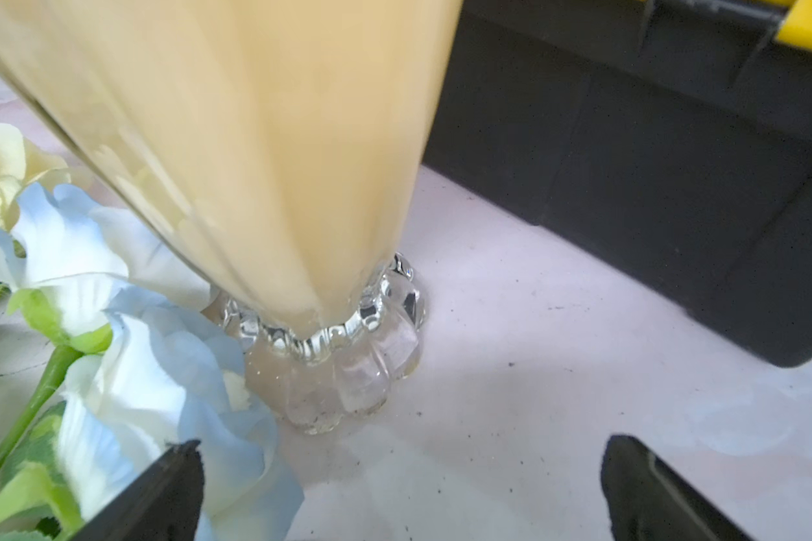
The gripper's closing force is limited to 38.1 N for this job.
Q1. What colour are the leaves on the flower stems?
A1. Green

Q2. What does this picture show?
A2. A footed glass with creamy yellowish contents stands on a pale surface beside artificial-looking flowers and a black case-like object, with two dark gripper tips at the bottom edge.

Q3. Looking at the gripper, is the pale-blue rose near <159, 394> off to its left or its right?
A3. Left

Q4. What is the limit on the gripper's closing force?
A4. 38.1 N

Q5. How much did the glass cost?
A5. The photo can't show what the glass cost.

